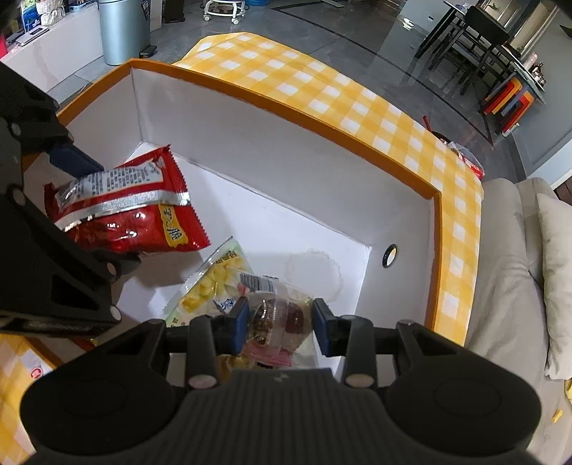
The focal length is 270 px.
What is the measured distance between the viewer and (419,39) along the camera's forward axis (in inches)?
91.70

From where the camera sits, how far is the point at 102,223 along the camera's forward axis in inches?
5.42

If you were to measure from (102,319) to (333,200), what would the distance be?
0.21 meters

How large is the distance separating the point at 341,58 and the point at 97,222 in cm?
170.5

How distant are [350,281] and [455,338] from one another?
0.17m

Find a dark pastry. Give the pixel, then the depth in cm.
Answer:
[277, 315], 12.8 cm

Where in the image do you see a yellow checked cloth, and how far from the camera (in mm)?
[321,89], 391 mm

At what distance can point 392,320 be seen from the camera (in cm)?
17.9

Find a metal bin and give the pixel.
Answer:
[121, 32]

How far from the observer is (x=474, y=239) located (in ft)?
1.14

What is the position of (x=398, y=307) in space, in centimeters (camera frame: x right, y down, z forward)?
(8.5, 4.8, 17.9)

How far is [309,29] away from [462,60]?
203.1 cm

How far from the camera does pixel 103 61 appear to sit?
86.9 cm

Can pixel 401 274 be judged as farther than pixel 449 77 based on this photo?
No

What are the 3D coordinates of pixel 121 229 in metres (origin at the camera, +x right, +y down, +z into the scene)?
(-0.097, -0.007, 0.142)

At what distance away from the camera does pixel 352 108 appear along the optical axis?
39.0 cm

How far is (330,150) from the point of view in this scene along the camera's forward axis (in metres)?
0.20

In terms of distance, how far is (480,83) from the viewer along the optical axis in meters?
2.41

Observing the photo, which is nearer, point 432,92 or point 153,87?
point 153,87

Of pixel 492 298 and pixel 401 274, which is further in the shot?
pixel 492 298
